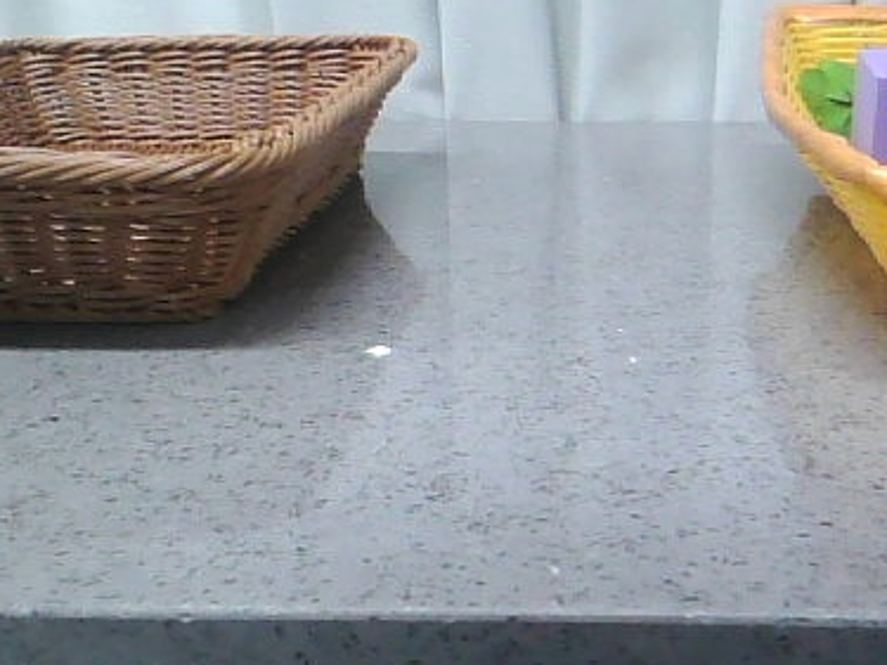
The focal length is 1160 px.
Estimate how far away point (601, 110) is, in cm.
83.4
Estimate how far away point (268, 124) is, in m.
0.67
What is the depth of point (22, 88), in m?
0.65
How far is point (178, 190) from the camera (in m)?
0.36
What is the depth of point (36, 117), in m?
0.66
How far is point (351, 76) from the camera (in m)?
0.67
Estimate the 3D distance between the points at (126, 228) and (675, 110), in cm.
53.7
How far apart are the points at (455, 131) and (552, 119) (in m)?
0.07
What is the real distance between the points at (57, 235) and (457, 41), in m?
0.49
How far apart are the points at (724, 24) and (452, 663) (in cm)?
68.0
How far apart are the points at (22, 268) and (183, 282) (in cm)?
5.4
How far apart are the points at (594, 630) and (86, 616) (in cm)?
11.1
